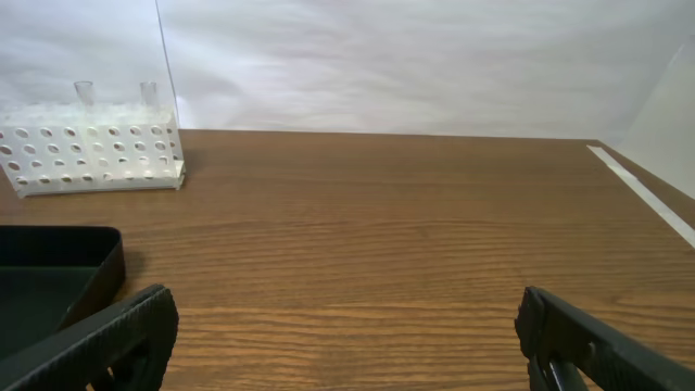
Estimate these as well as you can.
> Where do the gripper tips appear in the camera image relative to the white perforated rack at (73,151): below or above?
The gripper tips appear below the white perforated rack at (73,151) in the camera image.
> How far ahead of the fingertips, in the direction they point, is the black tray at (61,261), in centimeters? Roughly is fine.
I'd say 15cm.
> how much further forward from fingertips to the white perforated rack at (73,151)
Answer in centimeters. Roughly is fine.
Still 28cm.
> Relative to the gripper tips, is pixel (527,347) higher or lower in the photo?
In the photo, pixel (527,347) appears lower than the gripper tips.
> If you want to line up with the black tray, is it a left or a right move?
From what I can see, left.
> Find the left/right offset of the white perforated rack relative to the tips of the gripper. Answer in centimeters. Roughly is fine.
My estimate is 33cm left.
